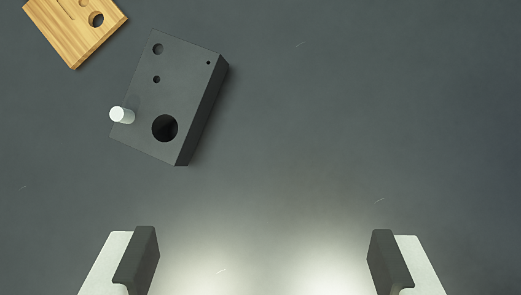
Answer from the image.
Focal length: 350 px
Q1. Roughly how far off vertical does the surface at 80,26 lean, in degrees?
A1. 90 degrees

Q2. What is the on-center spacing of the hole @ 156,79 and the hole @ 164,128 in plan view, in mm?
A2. 55 millimetres

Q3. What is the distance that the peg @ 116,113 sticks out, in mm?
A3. 23 millimetres

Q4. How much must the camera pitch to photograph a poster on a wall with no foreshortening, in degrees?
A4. 81 degrees

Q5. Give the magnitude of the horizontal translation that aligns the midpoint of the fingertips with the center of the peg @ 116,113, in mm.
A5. 200 millimetres

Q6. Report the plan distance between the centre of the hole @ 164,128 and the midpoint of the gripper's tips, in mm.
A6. 156 millimetres

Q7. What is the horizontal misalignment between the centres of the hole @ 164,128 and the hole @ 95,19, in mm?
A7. 176 millimetres

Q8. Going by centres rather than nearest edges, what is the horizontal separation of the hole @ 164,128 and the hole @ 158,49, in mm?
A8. 88 millimetres

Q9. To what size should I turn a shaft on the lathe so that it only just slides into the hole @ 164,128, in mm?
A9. 31 millimetres

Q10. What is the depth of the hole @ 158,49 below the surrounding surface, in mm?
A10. 6 millimetres

